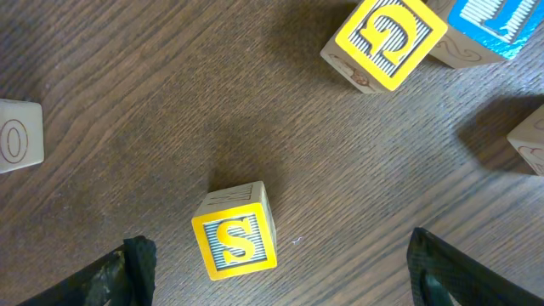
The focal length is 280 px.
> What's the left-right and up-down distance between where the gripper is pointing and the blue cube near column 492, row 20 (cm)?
7.9 centimetres to the right, then 7.2 centimetres up
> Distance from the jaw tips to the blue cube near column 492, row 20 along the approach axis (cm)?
~3.8 centimetres
